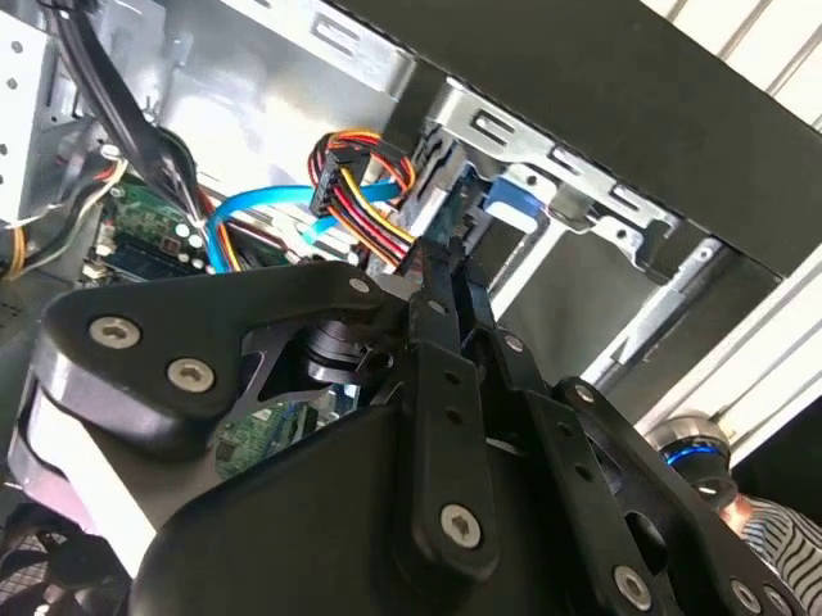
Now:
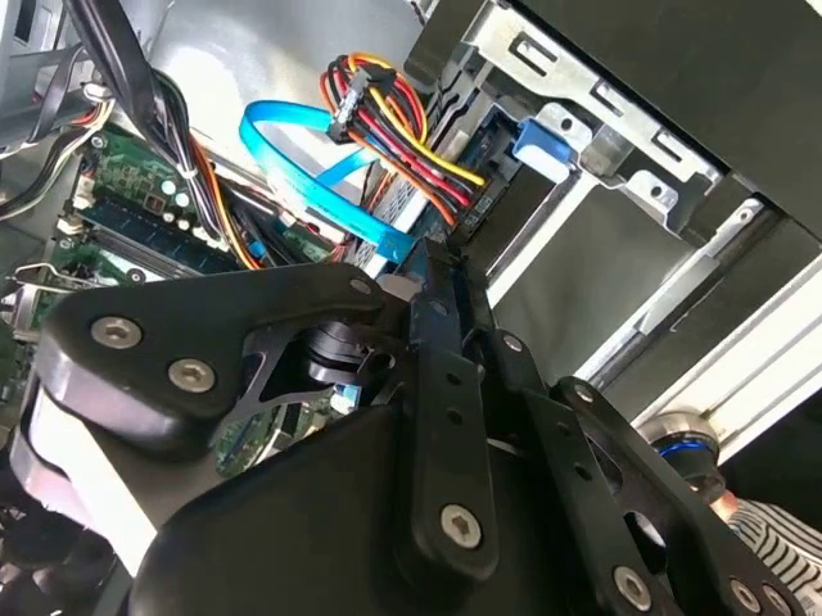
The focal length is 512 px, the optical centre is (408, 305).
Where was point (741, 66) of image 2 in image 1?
[682, 128]
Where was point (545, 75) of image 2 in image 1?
[504, 143]
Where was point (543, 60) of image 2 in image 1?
[502, 132]
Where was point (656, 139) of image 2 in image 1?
[613, 192]
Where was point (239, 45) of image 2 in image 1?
[241, 95]
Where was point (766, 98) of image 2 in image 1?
[708, 154]
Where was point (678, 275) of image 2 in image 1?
[650, 307]
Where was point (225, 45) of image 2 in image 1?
[228, 96]
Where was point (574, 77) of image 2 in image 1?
[532, 144]
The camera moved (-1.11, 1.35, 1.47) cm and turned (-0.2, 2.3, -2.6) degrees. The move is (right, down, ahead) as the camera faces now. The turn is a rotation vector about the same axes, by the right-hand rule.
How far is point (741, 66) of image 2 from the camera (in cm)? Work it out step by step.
In image 1: (682, 128)
Lens distortion: small
Corrected for the turn = (682, 128) rotated by (0.2, -2.3, 2.6) degrees = (664, 142)
Shift in x = 664 - 741 = -77 px
Pixels from centre = 664 - 408 = 256 px
Depth = (focal length × move right - pixels from centre × move ahead) / shift = (512 × (-1.11) - 256 × 1.47) / (-77) = (-568.32 - 376.32) / (-77) = -944.64 / (-77) = 12.3 cm
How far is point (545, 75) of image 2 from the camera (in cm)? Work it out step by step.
In image 1: (504, 143)
Lens distortion: small
Corrected for the turn = (504, 143) rotated by (0.2, -2.3, 2.6) degrees = (490, 146)
Shift in y = 146 - 75 = 71 px
Pixels from centre = 146 - 305 = -159 px
Depth = (focal length × move down - pixels from centre × move ahead) / shift = (512 × 1.35 - (-159) × 1.47) / 71 = (691.2 - (-233.73)) / 71 = 924.93 / 71 = 13.0 cm
